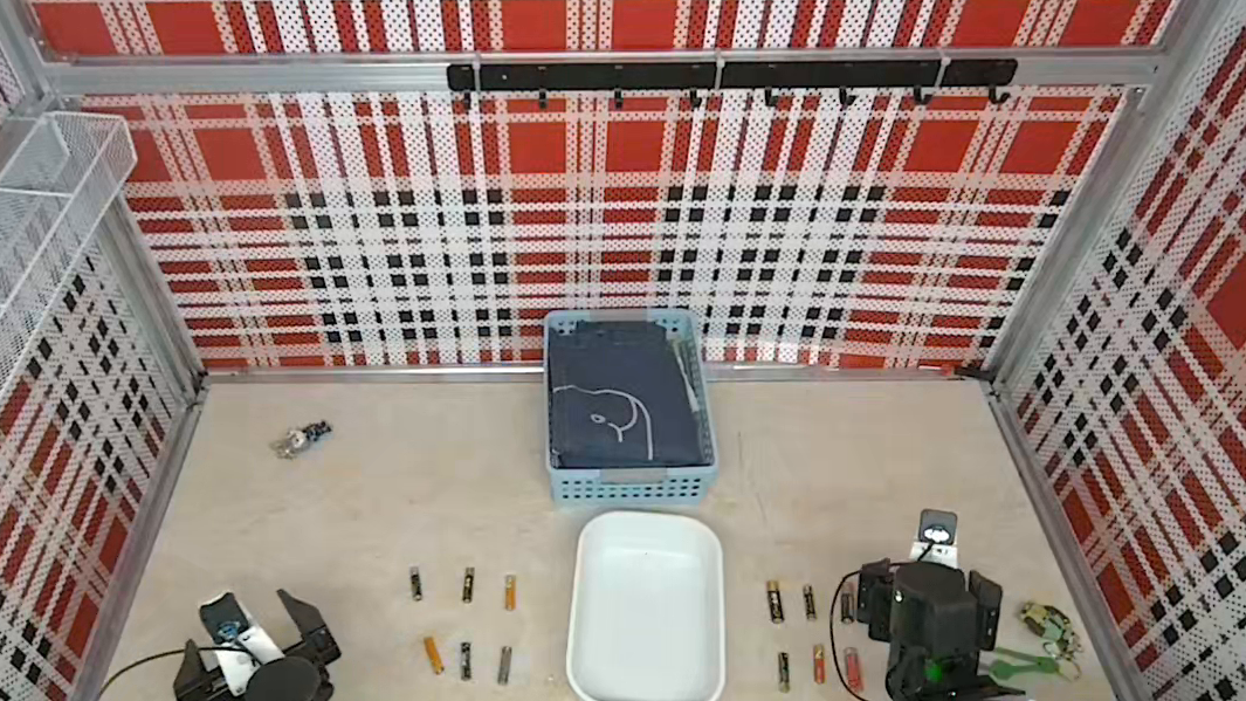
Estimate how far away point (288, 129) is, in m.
0.98
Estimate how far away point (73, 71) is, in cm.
89.6
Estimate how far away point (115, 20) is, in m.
0.89
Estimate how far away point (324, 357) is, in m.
1.28
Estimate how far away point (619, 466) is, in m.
1.01
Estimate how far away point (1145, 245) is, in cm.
97.7
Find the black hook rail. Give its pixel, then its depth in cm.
(926, 73), 90.1 cm
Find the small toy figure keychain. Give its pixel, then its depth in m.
(287, 446), 1.130 m
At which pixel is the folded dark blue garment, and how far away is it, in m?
(623, 393), 1.097 m
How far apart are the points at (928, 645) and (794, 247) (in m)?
0.61
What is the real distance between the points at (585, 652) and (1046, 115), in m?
0.81
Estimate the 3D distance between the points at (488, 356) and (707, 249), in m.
0.36
